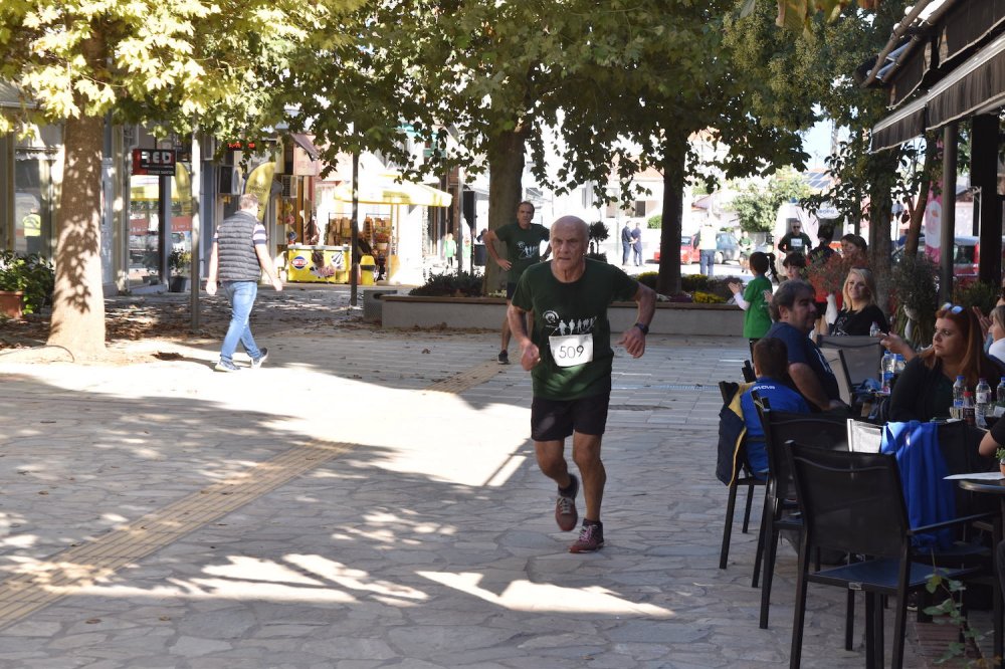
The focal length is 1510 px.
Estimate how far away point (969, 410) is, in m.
6.36
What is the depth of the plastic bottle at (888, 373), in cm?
814.1
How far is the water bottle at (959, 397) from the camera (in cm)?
646.9
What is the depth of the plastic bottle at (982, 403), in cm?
630.9
